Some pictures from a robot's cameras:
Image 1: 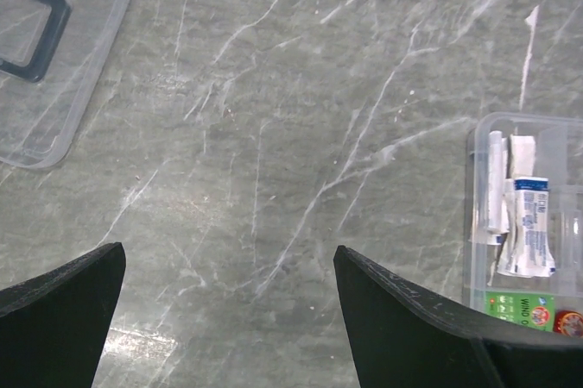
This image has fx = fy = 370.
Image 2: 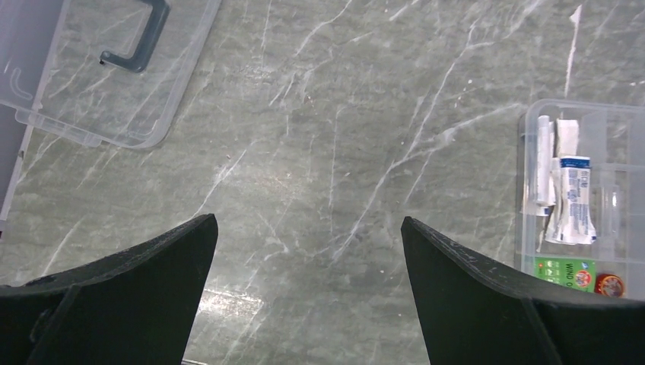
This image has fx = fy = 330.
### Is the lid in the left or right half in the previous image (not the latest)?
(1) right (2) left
(2) left

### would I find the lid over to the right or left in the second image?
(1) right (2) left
(2) left

